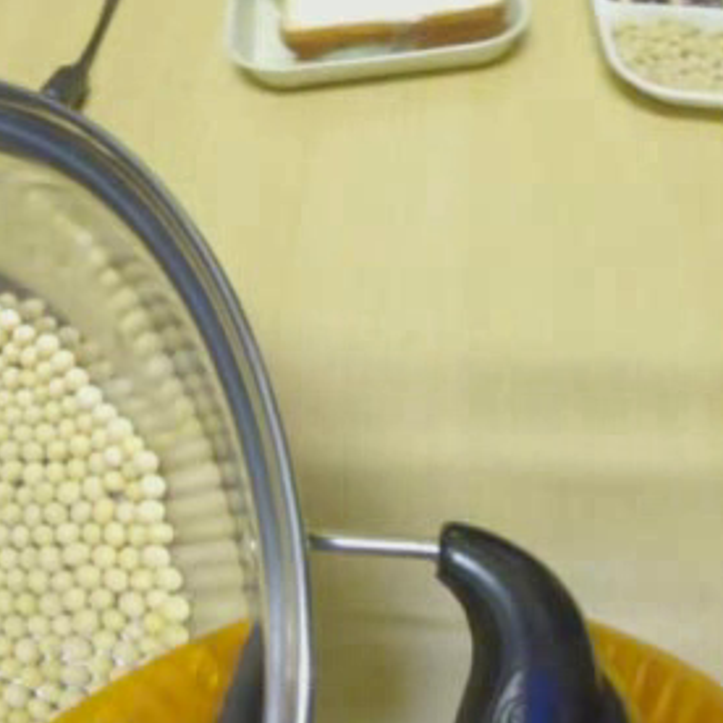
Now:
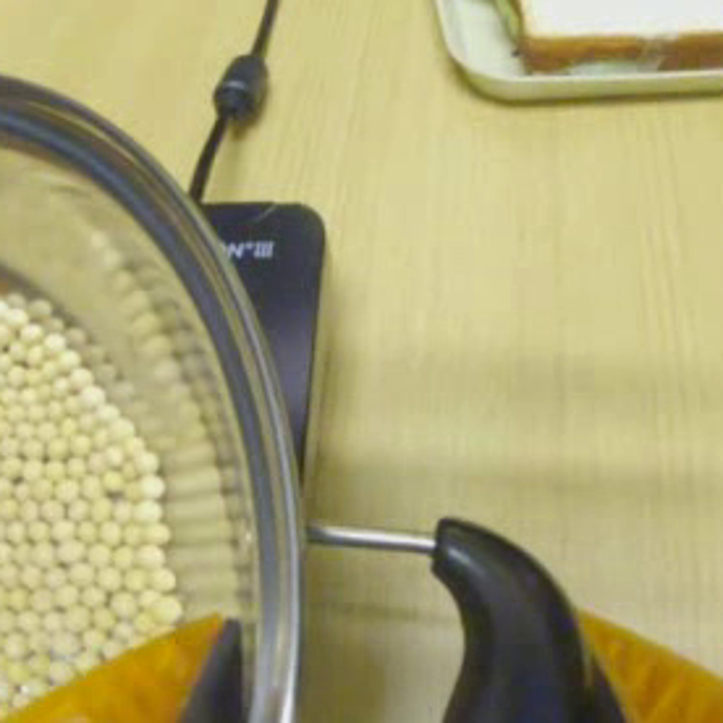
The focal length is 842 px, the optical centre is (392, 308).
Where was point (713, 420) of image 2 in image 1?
[411, 357]
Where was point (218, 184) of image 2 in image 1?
hidden
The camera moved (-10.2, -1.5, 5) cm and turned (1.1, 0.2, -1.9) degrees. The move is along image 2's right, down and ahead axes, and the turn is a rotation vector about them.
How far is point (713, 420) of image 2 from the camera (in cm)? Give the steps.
In image 1: (411, 357)
Lens distortion: too large to triangulate
Depth by eye ≈ 26.6 cm
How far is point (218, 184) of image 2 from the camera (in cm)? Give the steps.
In image 1: hidden, so can't triangulate
Depth by eye ≈ 34.2 cm
